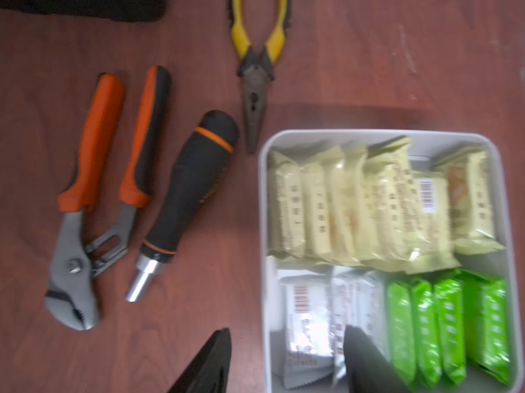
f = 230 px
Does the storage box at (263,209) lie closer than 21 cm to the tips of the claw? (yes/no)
Yes

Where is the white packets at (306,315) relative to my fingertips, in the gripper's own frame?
Right by 1 cm, down by 7 cm, forward by 7 cm

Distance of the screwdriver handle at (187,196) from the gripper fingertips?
12 cm

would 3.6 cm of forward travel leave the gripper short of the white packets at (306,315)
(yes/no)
Yes

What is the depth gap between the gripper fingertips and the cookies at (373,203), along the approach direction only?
10 cm

